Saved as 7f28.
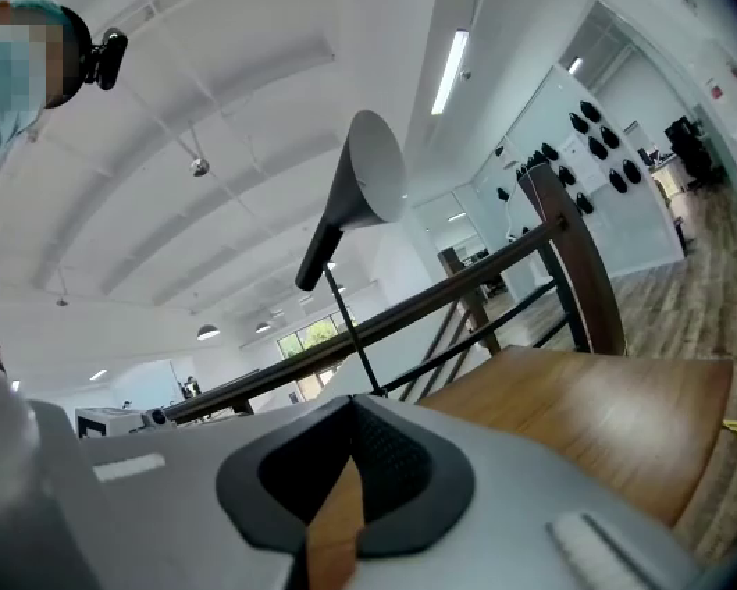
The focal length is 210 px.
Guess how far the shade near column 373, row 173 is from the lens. Roughly 0.9 feet.
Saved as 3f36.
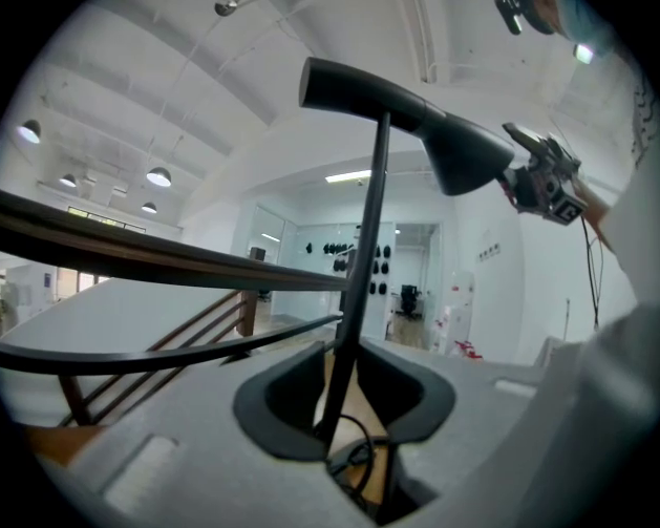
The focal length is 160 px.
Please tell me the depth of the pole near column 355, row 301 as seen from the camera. Roughly 0.3 feet.
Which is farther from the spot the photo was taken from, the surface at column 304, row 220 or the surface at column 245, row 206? The surface at column 304, row 220.
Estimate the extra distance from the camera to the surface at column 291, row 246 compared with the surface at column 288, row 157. Roughly 6.9 feet.
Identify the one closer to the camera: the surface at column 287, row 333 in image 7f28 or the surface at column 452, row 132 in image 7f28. The surface at column 452, row 132 in image 7f28.
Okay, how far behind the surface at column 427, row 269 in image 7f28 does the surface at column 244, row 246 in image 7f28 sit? Roughly 3.4 feet.
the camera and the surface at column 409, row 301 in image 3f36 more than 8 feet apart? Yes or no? Yes.
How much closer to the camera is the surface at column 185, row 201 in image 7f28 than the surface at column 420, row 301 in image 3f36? 4.9 feet.
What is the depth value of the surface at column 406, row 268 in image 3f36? Roughly 14.0 feet.
